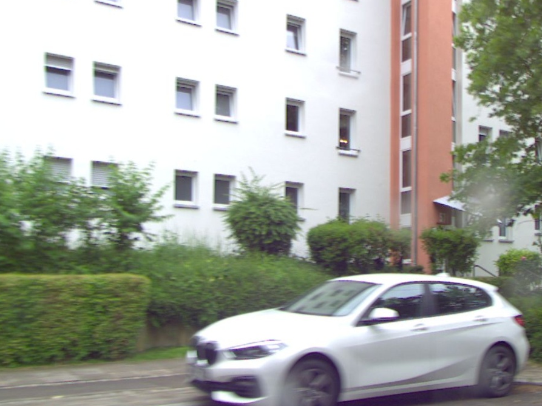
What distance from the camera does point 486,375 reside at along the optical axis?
22.6ft

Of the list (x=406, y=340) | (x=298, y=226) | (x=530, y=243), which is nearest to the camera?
(x=406, y=340)

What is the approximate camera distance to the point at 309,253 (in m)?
16.2

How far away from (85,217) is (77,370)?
15.5 feet

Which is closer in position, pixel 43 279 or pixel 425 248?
pixel 43 279

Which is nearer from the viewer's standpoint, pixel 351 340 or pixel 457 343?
pixel 351 340

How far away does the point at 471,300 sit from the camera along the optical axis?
22.8ft

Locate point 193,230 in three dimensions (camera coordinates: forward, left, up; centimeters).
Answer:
(1798, 233, -82)

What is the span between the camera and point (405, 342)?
6376 millimetres

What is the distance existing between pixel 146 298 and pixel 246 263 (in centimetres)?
274

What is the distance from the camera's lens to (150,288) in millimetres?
12366

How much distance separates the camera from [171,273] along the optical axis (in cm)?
1296

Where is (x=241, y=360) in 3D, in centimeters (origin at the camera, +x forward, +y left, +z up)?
(564, 28, -145)

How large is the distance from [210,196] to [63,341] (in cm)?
837

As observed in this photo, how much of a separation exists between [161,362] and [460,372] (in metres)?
5.50

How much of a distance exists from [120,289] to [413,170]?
1232 centimetres

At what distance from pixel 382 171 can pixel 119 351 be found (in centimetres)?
1308

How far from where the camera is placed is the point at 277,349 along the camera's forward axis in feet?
18.6

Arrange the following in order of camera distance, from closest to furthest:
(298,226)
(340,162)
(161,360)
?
(161,360), (298,226), (340,162)

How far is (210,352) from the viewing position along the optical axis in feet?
19.2

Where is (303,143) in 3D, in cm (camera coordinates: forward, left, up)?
(2017, -108, 189)

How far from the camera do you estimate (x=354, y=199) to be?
2102cm

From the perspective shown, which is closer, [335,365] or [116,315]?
[335,365]
